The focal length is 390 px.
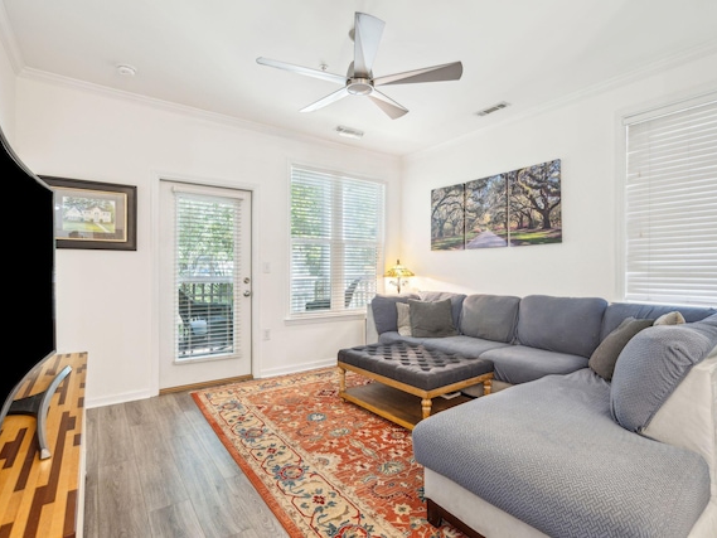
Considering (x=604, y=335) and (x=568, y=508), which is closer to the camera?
(x=568, y=508)

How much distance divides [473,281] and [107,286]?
3.53 meters

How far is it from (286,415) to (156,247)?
74.8 inches

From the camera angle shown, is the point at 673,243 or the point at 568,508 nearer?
the point at 568,508

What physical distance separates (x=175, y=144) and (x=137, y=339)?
5.93ft

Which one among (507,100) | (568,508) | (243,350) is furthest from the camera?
(243,350)

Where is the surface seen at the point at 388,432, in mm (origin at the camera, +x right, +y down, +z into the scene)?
(210, 1127, 2656)

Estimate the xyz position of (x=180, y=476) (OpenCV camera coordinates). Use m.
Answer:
(-0.98, 1.15, 2.16)

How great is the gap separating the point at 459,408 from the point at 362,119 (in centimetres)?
304

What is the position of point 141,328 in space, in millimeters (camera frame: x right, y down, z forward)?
(-1916, 524, 3467)

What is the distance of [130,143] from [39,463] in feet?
9.98

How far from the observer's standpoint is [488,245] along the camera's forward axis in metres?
4.08

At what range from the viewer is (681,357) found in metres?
1.45

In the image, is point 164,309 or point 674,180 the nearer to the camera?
point 674,180

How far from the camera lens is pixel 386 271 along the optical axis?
16.6 ft

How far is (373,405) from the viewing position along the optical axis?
2988mm

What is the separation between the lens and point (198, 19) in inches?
93.4

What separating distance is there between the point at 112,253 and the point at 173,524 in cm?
239

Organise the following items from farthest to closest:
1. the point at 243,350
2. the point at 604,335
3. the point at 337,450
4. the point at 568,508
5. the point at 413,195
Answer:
the point at 413,195 > the point at 243,350 > the point at 604,335 > the point at 337,450 > the point at 568,508

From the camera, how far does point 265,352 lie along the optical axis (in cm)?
409

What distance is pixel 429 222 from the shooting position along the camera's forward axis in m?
4.80

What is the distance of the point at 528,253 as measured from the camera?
12.2ft

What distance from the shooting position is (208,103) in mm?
3566
